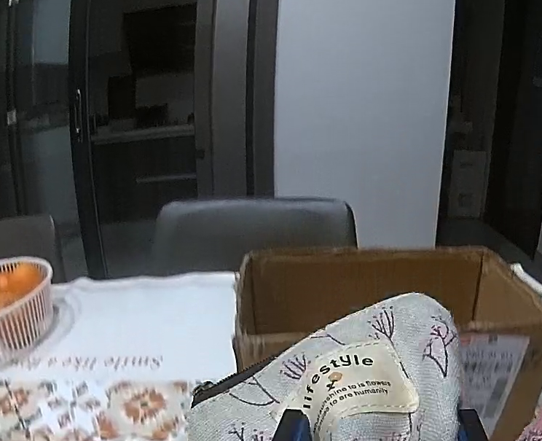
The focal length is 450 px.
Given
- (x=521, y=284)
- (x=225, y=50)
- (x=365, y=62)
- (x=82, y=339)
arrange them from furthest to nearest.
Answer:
(x=225, y=50)
(x=365, y=62)
(x=82, y=339)
(x=521, y=284)

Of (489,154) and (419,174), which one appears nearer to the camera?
(419,174)

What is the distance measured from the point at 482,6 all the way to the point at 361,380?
4006 mm

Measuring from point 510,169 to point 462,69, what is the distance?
3.454 ft

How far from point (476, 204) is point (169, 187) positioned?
2.520 metres

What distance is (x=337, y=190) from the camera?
1.551m

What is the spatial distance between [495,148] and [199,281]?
10.994ft

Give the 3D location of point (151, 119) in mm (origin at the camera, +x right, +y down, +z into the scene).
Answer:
(-1030, -874, 3668)

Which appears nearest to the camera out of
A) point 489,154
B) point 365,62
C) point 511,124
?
point 365,62

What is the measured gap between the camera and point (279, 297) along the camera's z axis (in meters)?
0.418

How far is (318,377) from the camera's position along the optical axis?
0.129 m

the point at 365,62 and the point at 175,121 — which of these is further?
the point at 175,121

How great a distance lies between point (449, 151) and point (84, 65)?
291.3 cm

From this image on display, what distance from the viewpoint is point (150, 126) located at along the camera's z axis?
362.7 centimetres

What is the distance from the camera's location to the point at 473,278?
0.408 m

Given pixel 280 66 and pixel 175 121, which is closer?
pixel 280 66

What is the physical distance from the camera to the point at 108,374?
0.494 m

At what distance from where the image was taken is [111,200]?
3.570 meters

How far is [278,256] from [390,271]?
106 mm

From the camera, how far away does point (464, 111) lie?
3.615 m

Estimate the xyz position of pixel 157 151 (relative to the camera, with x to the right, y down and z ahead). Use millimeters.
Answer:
(-911, -559, 3477)

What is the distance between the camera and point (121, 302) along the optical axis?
68.0 centimetres

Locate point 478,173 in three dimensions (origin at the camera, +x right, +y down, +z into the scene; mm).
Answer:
(1684, -436, 3432)
